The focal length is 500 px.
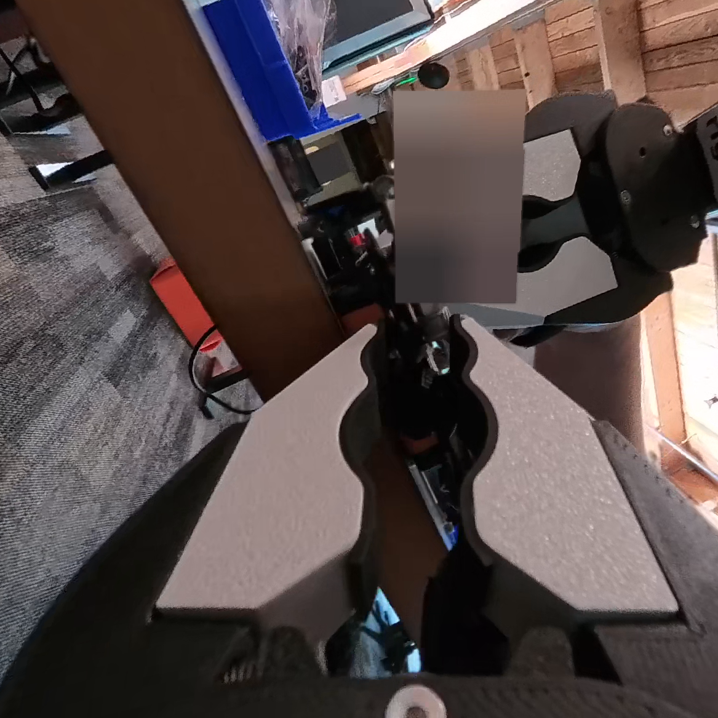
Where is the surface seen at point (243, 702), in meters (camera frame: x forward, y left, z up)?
(0.051, 0.011, -0.035)

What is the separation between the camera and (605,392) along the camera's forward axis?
0.333 meters

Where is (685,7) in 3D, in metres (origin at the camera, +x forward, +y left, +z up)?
(2.928, -2.053, 2.185)

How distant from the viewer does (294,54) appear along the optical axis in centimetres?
53.0

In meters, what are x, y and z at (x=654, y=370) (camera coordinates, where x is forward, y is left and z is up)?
(4.513, -2.926, -0.121)

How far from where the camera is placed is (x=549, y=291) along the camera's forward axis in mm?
182

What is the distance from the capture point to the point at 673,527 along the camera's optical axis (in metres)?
0.067

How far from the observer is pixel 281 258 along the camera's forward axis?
0.141m

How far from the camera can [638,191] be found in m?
0.195

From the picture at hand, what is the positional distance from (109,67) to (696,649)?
5.98 inches

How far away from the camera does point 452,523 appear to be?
180mm

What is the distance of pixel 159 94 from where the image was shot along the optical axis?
0.123 m

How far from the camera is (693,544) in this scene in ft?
0.211
